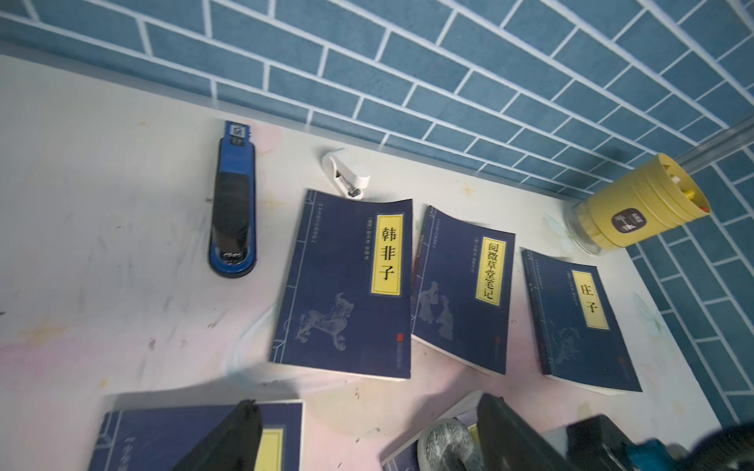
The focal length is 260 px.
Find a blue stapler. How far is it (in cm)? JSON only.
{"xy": [234, 204], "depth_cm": 21.3}
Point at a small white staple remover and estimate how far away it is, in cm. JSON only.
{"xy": [345, 175], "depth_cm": 31.4}
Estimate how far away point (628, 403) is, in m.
0.395
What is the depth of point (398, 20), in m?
0.286
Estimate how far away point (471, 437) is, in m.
0.246
